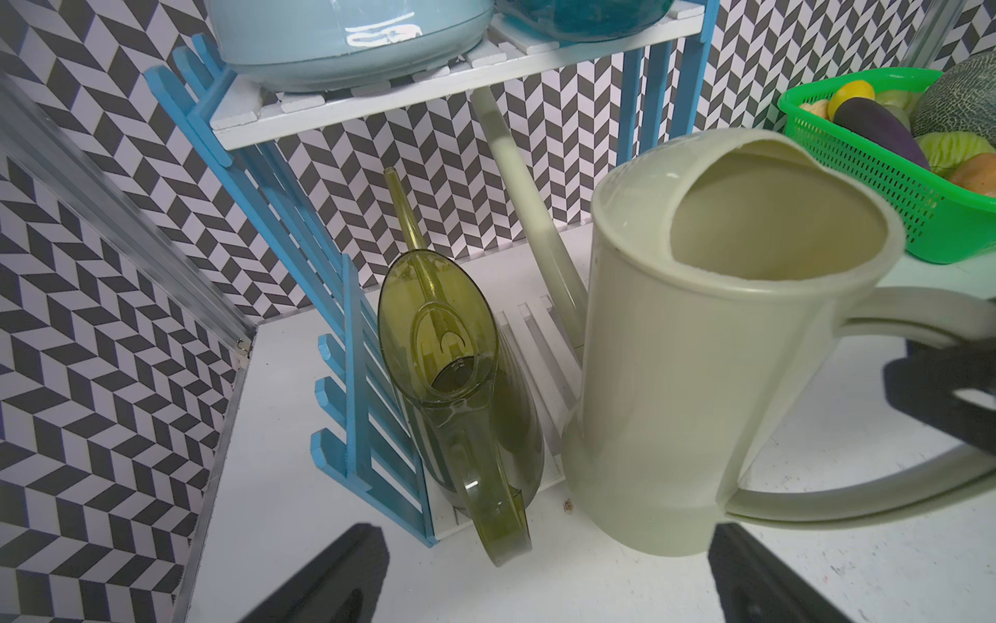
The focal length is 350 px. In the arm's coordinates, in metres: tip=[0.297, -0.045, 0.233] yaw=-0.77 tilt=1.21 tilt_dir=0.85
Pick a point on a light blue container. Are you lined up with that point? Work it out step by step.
Light blue container: at (302, 46)
Spot straight below the gripper: (554, 614)
Gap right in the picture ≈ -0.069 m
Gap up in the picture ≈ 0.129 m
Picture right, in the arm's axes = (cos(yaw), sin(yaw)) = (cos(-0.77), sin(-0.77)) = (0.718, -0.696)
Picture up, in the arm's axes = (-sin(yaw), cos(yaw)) = (0.696, 0.718)
Move = gap right × picture right + gap up × picture up = -0.069 × (0.718, -0.696) + 0.129 × (0.696, 0.718) = (0.040, 0.141) m
Goal = tip + move = (0.297, -0.045) + (0.040, 0.141) = (0.337, 0.096) m
Distance to move = √(0.040² + 0.141²) = 0.147 m
Lined up (within 0.02 m)? 0.147 ≥ 0.02, so no
